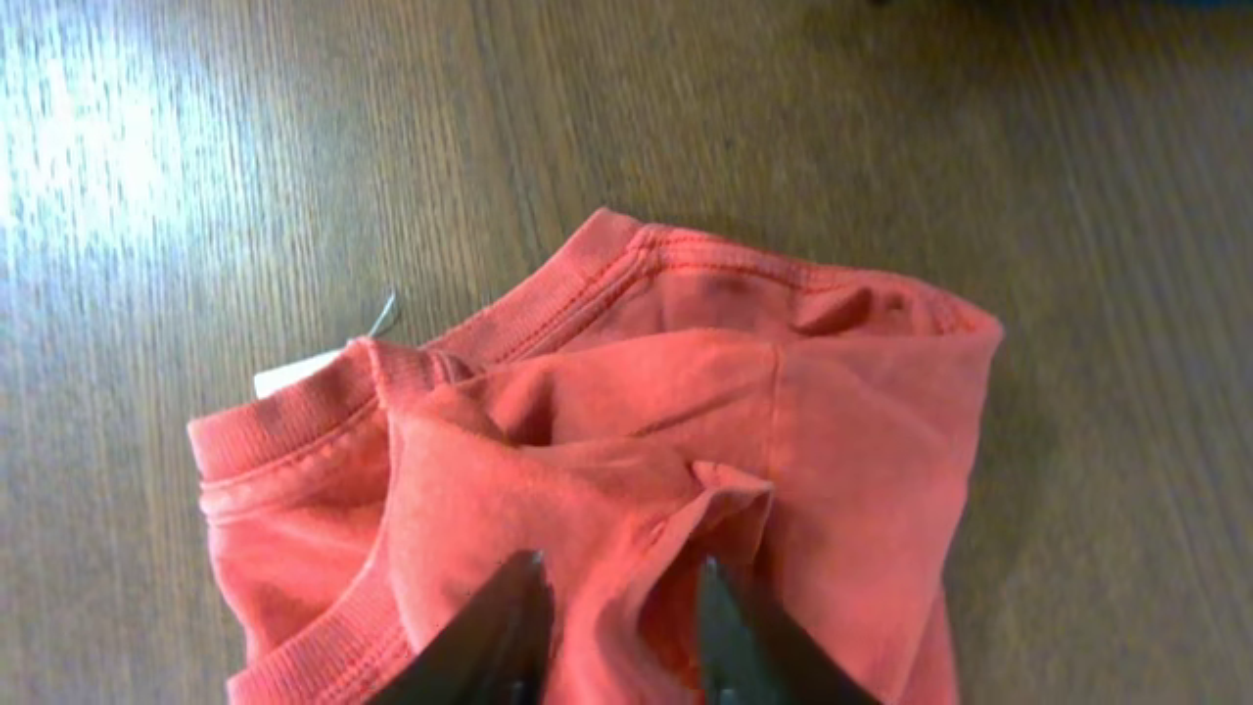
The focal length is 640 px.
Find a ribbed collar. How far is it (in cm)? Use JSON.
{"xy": [296, 441], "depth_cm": 14.3}
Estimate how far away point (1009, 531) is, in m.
0.173
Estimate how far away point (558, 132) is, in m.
0.190
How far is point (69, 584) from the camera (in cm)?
16.2
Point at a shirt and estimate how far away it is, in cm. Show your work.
Location: (823, 394)
Edge pixels: (194, 457), (974, 457)
Size in the image = 974 - 194 = 780 px
Real size ≈ 17.0 cm
Distance = focal length · real size / size in the image = 640 · 17.0 / 780 = 13.9 cm
